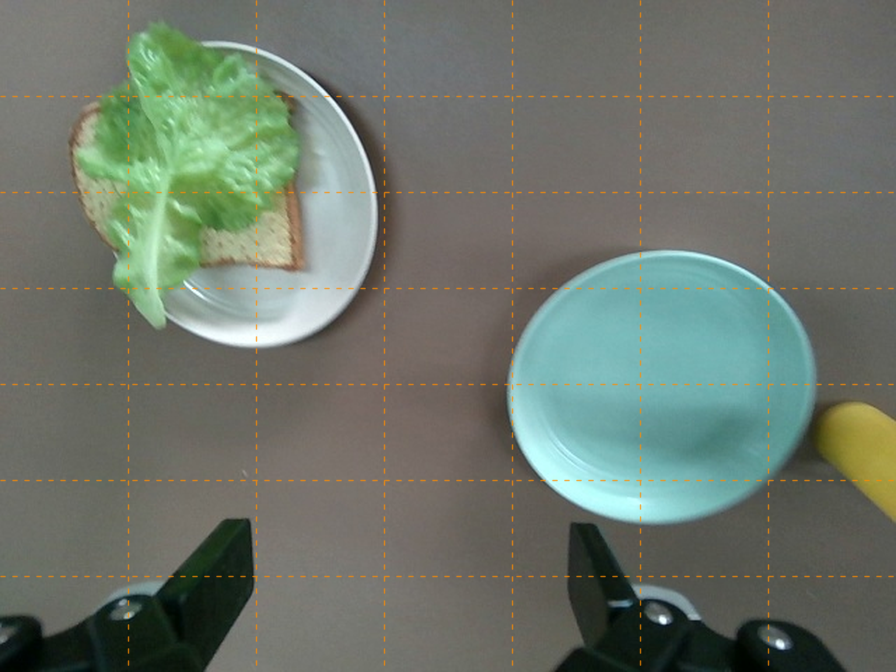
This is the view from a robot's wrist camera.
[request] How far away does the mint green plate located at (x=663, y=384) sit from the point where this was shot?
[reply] It's roughly 384 millimeters from the lens.
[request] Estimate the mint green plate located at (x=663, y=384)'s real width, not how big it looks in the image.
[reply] 201 millimeters
